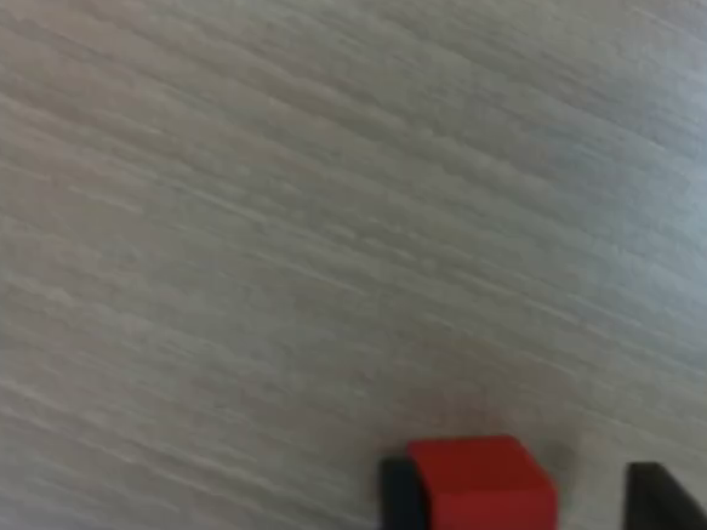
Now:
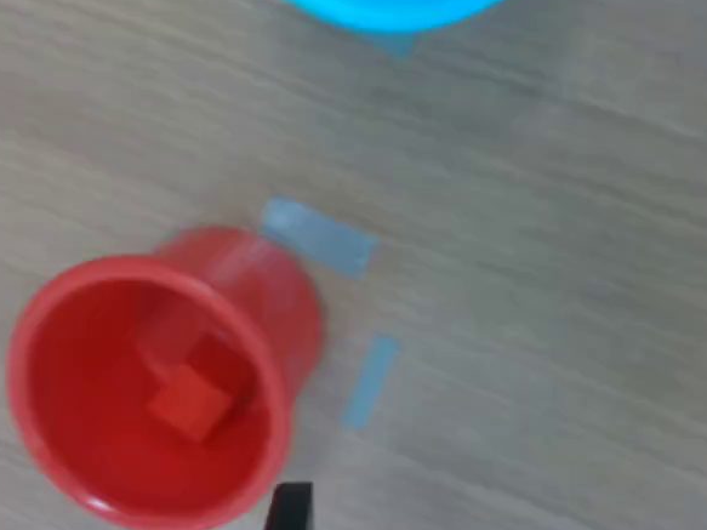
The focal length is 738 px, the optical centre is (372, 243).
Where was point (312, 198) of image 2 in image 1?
out of view
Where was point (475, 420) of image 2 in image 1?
out of view
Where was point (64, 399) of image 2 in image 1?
out of view
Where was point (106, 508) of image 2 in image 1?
out of view
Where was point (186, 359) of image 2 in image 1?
out of view
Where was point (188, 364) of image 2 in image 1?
out of view
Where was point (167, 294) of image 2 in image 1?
out of view
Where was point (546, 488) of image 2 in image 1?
out of view
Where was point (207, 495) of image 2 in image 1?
out of view
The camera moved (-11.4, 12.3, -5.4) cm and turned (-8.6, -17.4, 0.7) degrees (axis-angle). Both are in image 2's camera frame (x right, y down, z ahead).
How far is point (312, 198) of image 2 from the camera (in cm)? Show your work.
Same point in image 1: out of view, so can't triangulate
Estimated depth ≈ 28.1 cm
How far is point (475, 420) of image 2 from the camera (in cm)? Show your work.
Same point in image 1: out of view, so can't triangulate
Estimated depth ≈ 29.5 cm
